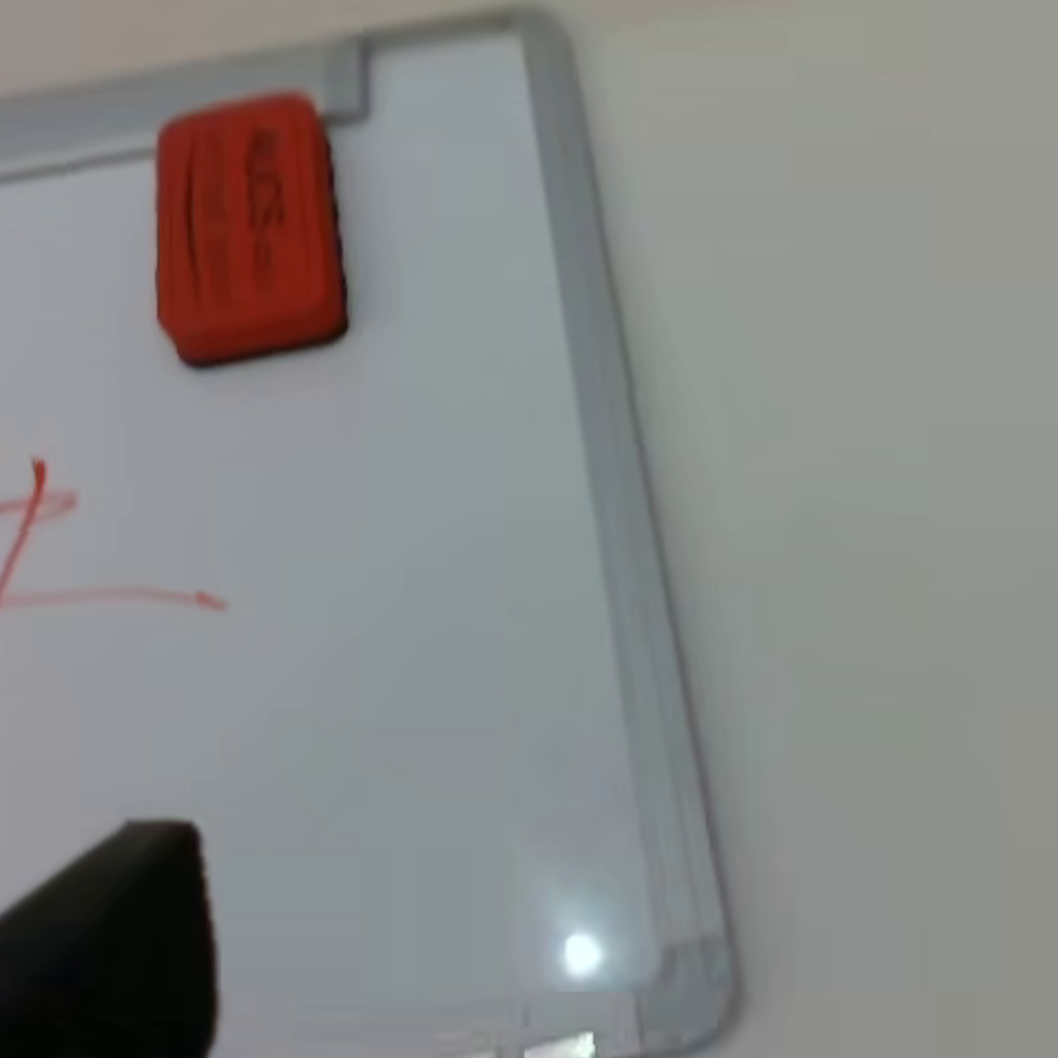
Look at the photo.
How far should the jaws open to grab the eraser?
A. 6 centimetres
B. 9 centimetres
A. 6 centimetres
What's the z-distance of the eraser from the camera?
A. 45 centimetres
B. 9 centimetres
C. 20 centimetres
A. 45 centimetres
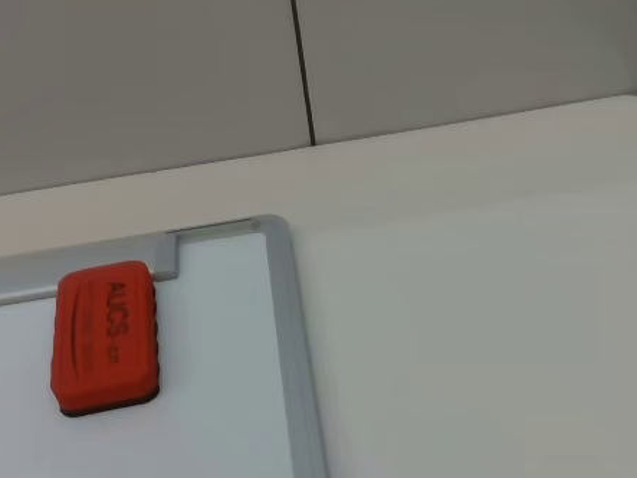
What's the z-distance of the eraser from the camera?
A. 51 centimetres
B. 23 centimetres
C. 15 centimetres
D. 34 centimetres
A. 51 centimetres
